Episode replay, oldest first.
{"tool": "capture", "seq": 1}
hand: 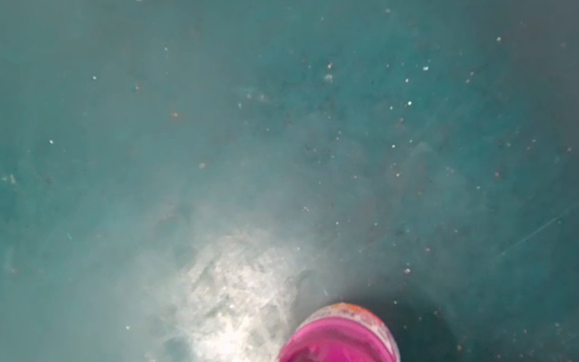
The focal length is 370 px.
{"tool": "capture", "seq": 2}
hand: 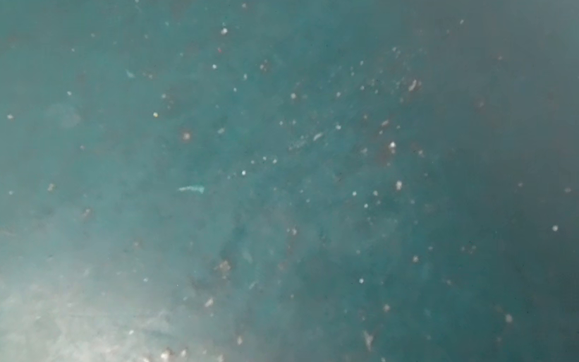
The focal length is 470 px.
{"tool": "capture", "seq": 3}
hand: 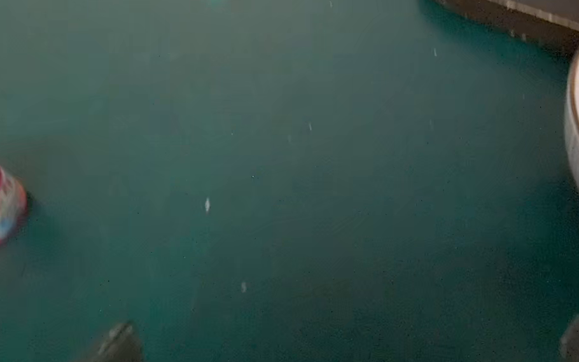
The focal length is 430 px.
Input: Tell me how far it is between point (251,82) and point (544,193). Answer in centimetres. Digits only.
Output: 15.9
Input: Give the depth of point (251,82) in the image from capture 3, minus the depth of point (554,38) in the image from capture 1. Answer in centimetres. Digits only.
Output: 13.4
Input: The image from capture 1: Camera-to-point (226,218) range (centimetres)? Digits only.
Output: 13.0
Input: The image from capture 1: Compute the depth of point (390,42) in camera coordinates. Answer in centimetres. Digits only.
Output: 12.3
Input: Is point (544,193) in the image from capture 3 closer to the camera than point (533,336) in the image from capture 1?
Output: no
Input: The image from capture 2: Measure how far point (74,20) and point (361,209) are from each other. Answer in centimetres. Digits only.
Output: 9.0
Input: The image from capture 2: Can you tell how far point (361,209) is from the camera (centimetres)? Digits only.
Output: 11.3
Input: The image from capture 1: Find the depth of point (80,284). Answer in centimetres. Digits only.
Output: 14.1
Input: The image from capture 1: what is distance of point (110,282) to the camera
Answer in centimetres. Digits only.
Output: 13.8
